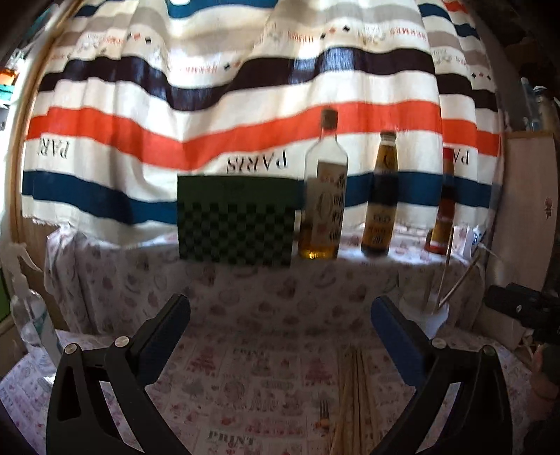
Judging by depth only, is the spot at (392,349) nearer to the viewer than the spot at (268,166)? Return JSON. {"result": true}
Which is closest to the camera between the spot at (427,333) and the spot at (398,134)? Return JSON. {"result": "spot at (427,333)"}
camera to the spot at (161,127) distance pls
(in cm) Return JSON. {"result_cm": 33}
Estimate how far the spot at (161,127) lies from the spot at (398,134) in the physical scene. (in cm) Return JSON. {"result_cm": 46}
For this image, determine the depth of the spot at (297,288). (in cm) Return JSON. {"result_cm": 35}
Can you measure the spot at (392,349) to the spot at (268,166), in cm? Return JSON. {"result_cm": 37}
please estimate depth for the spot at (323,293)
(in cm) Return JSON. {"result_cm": 35}
